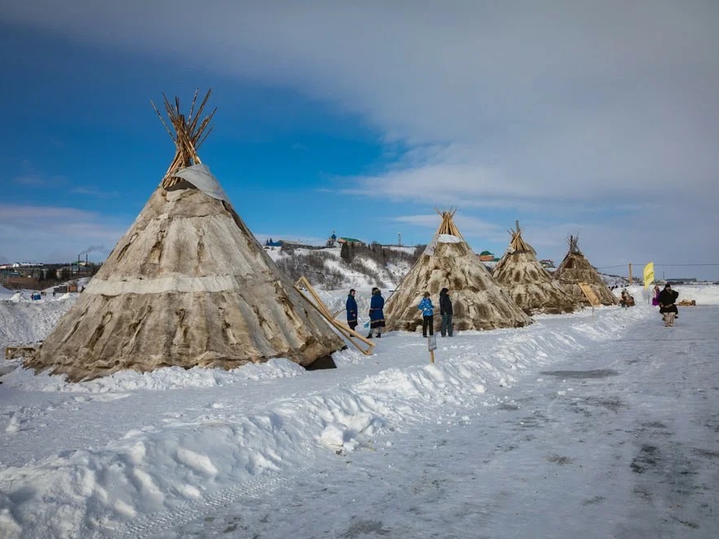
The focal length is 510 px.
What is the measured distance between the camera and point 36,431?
261 inches

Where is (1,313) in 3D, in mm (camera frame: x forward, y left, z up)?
(24271, 17112, -2088)

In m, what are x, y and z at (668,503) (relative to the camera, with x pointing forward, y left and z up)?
(3.96, -2.38, -1.80)

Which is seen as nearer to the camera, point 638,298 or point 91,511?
point 91,511

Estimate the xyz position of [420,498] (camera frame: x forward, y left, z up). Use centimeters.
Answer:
(426, -51, -191)

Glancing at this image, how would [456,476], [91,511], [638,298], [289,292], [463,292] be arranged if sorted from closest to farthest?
[91,511] < [456,476] < [289,292] < [463,292] < [638,298]

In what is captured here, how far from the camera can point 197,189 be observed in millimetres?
13782

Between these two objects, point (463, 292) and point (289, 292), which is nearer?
point (289, 292)

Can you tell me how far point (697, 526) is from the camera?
140 inches

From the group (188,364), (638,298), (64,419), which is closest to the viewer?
(64,419)

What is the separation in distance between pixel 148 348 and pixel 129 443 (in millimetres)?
6048

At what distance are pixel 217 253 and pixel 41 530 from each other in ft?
30.0

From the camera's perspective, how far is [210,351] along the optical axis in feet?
35.2

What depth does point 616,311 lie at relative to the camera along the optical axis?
32269 millimetres

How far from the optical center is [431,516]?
390cm

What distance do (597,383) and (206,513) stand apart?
750 centimetres

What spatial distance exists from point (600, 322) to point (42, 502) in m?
21.5

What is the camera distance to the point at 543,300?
104 feet

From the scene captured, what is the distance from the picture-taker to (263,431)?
224 inches

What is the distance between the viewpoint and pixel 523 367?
37.9ft

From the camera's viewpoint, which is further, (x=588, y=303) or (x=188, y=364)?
(x=588, y=303)

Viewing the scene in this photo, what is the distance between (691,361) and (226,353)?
10.1 metres

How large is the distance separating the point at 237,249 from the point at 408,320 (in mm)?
10364
